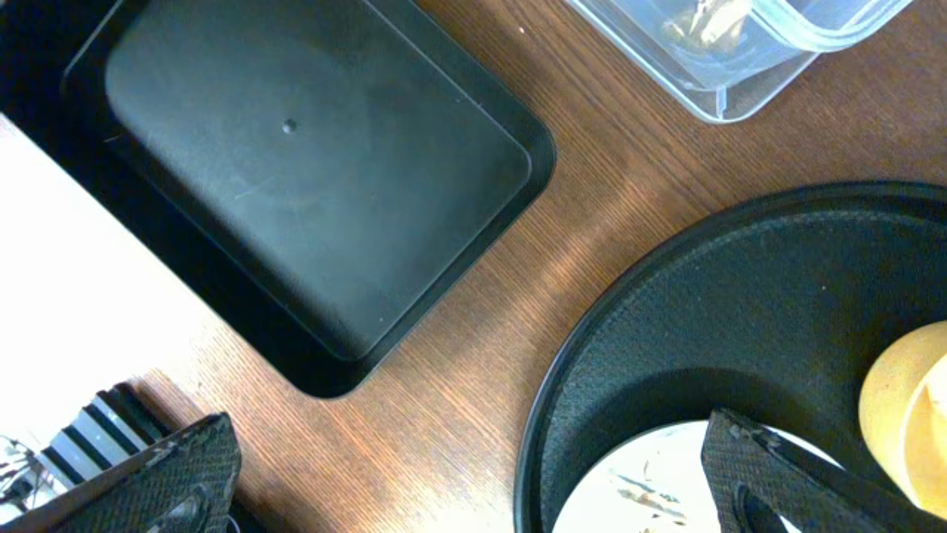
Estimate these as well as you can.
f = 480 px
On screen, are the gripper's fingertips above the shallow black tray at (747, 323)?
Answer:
no
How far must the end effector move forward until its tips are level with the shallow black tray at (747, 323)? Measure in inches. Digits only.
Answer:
6.3
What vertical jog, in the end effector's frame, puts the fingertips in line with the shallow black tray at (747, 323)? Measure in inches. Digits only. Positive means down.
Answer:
+3.0
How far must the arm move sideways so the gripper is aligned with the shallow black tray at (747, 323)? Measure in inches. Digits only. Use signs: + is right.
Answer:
+6.2
